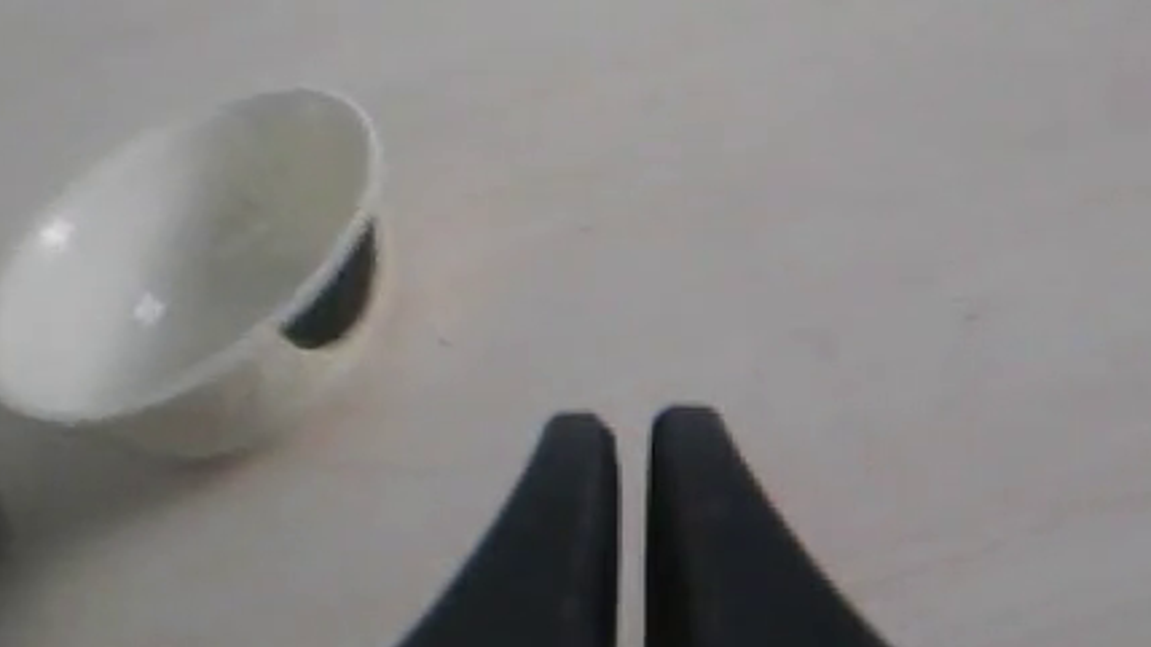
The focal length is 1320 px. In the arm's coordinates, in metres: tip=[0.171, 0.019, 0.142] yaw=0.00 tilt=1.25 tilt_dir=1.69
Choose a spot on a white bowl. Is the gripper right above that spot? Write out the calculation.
White bowl: at (175, 312)
Where the gripper would land: below the image
Offset right in the image ≈ -0.204 m
Offset up in the image ≈ 0.222 m
Image right, in the arm's axes = (cos(yaw), sin(yaw)) = (cos(0.00), sin(0.00)) = (1.000, 0.000)
Image up, in the arm's axes = (-sin(yaw), cos(yaw)) = (0.000, 1.000)
Move = offset right · image right + offset up · image up = -0.204 · (1.000, 0.000) + 0.222 · (0.000, 1.000) = (-0.204, 0.222) m
Target = tip + move = (0.171, 0.019) + (-0.204, 0.222) = (-0.033, 0.241) m
Length of the move = √((-0.204)² + 0.222²) = 0.301 m
Lined up (within 0.02 m)? 0.301 ≥ 0.02, so no
